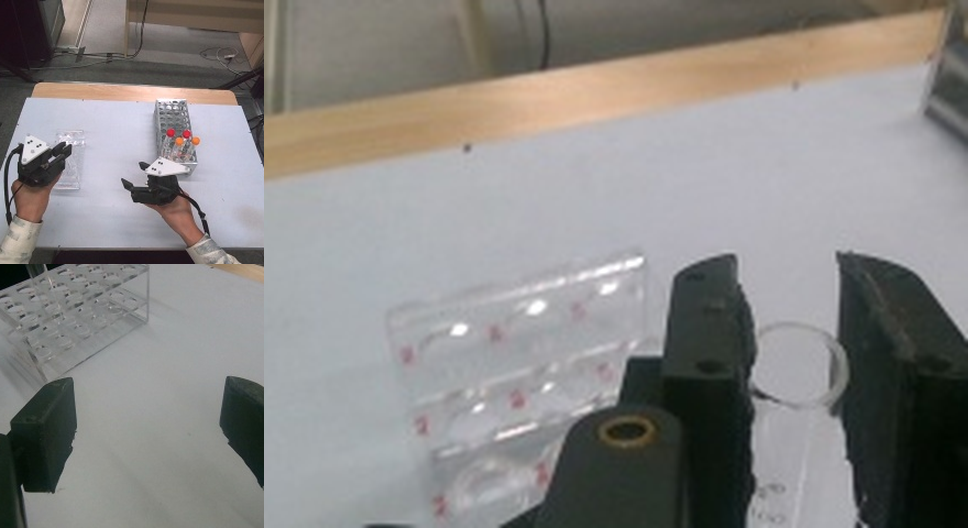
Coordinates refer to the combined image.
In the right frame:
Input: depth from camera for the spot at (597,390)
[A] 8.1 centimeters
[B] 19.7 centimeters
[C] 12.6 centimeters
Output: B
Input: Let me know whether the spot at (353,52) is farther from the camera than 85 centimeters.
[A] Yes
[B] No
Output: A
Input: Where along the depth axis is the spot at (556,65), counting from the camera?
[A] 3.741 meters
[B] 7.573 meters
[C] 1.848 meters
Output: C
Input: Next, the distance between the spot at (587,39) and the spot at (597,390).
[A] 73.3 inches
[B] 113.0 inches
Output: A
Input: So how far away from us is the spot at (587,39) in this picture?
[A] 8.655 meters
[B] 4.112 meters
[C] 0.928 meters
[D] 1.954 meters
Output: D
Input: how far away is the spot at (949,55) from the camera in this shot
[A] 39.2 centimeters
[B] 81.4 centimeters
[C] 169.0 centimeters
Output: A
